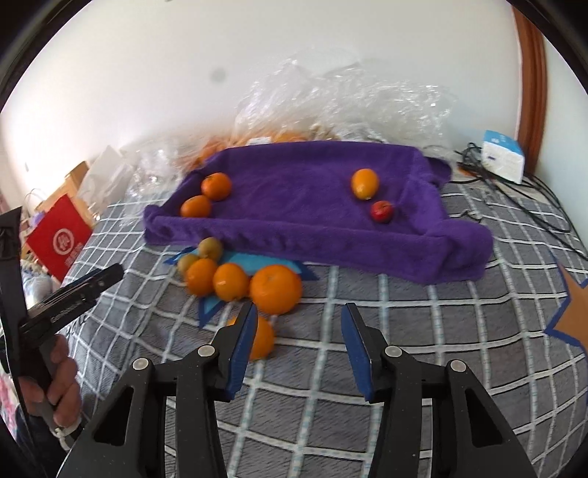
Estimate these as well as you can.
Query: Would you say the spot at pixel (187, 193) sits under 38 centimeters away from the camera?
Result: yes
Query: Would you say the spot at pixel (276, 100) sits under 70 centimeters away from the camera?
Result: yes
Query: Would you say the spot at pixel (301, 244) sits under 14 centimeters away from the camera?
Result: no
